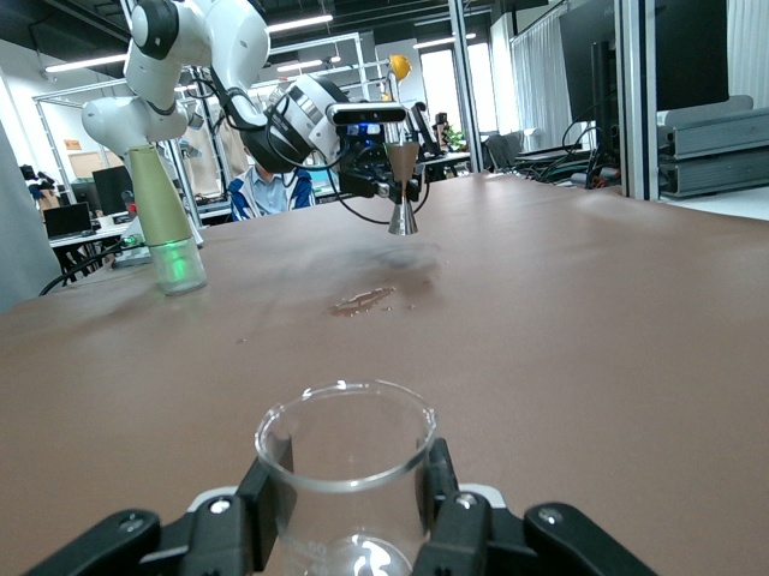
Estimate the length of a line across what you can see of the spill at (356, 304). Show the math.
True span ~ 7.2 cm
Endpoints: (330, 313), (390, 294)
Span in the image = sqrt((390 - 330)**2 + (313 - 294)**2) = 63 px
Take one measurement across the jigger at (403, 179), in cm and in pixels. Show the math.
True span ~ 12.4 cm
Endpoints: (403, 143), (403, 234)
Span in the image = 234 - 143 = 91 px
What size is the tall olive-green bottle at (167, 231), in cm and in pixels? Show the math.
True span ~ 22.8 cm
Endpoints: (140, 147), (186, 291)
Span in the image = sqrt((186 - 140)**2 + (291 - 147)**2) = 151 px
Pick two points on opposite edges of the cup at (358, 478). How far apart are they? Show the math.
True span ~ 4.1 cm
Endpoints: (272, 478), (421, 478)
Span in the image = 421 - 272 = 149 px
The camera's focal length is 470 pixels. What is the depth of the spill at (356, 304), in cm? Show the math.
Distance = focal length * true span / span in the image = 470 * 7.2 / 63 = 53.7 cm
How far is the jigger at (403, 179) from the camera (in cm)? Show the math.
Distance = focal length * true span / span in the image = 470 * 12.4 / 91 = 64.0 cm
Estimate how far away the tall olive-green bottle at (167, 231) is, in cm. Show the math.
Distance = focal length * true span / span in the image = 470 * 22.8 / 151 = 71.0 cm
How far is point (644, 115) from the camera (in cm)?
69.8
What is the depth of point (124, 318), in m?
0.67
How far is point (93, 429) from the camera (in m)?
0.35
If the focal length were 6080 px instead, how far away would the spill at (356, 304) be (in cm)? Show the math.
Distance = focal length * true span / span in the image = 6080 * 7.2 / 63 = 694.9 cm
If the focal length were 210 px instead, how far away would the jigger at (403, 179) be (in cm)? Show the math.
Distance = focal length * true span / span in the image = 210 * 12.4 / 91 = 28.6 cm
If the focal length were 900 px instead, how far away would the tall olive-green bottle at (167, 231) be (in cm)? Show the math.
Distance = focal length * true span / span in the image = 900 * 22.8 / 151 = 135.9 cm
